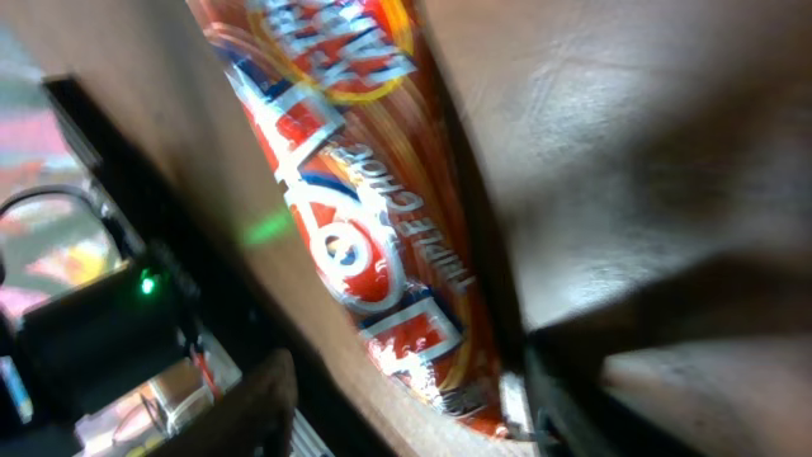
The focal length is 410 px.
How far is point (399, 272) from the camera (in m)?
0.083
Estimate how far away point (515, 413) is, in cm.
10.8
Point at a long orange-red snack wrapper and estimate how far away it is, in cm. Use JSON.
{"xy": [327, 59], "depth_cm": 7.7}
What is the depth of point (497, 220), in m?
0.086
